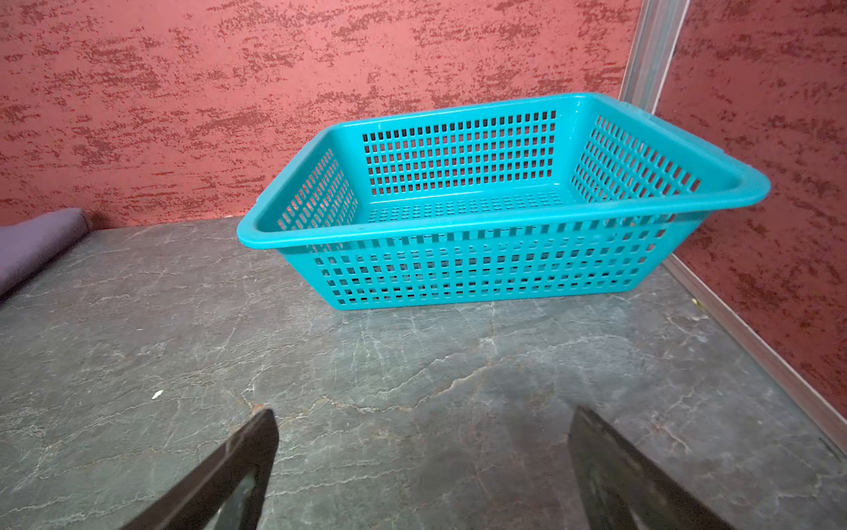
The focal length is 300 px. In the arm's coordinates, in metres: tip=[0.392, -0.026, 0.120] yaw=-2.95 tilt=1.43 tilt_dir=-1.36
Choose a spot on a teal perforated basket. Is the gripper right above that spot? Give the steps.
Teal perforated basket: pixel (542, 195)
Going straight down, the gripper lands: below the image
Offset right in the image ≈ 0.153 m
Offset up in the image ≈ 0.324 m
Image right, in the arm's axes = (cos(yaw), sin(yaw)) = (cos(-2.95), sin(-2.95)) = (-0.982, -0.190)
Image up, in the arm's axes = (-sin(yaw), cos(yaw)) = (0.190, -0.982)
Move = offset right × image right + offset up × image up = 0.153 × (-0.982, -0.190) + 0.324 × (0.190, -0.982) = (-0.089, -0.347) m
New position = tip + move = (0.392, -0.026) + (-0.089, -0.347) = (0.303, -0.373) m
Distance to move = √((-0.089)² + (-0.347)²) = 0.358 m
Lined up (within 0.02 m)? 0.358 ≥ 0.02, so no
